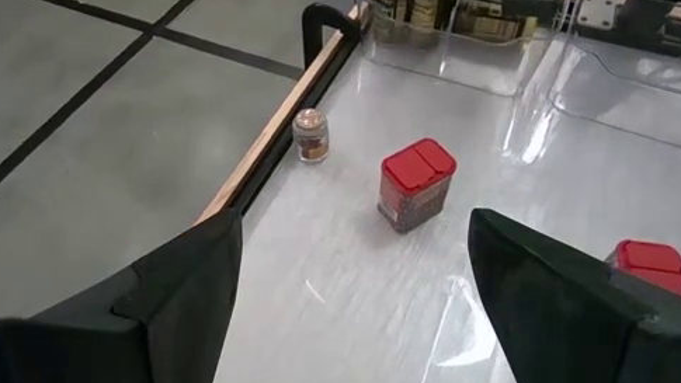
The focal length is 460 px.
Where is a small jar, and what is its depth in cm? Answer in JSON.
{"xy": [311, 122], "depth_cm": 51.4}
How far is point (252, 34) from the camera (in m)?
2.120
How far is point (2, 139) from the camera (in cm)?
178.7
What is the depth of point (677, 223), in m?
0.474
